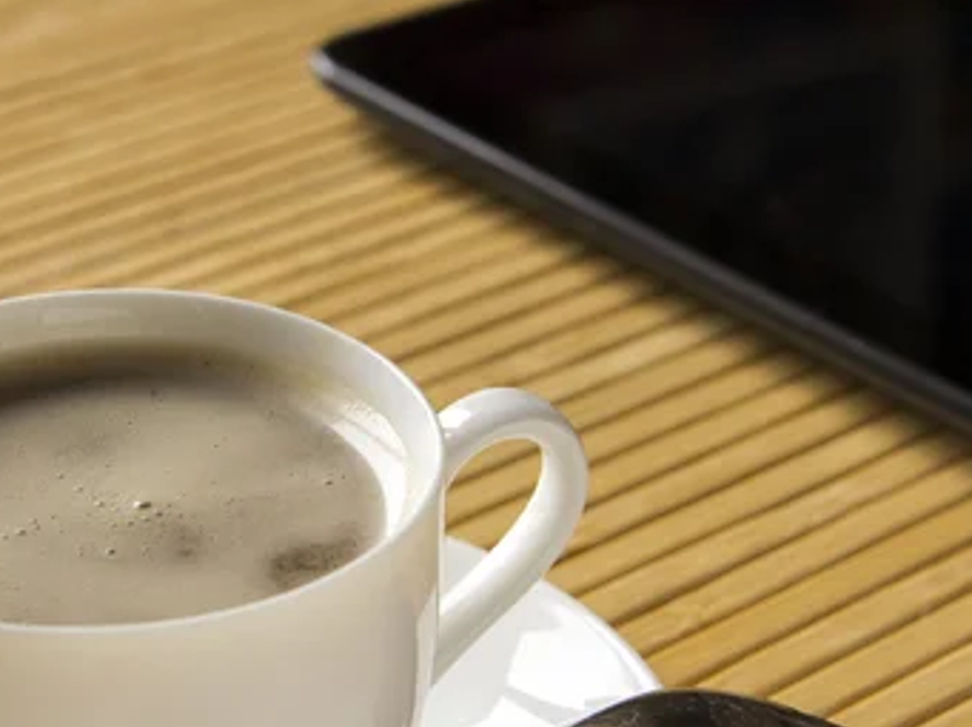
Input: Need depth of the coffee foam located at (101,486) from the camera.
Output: 438 mm
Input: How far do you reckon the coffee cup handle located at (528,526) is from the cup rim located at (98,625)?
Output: 75 mm
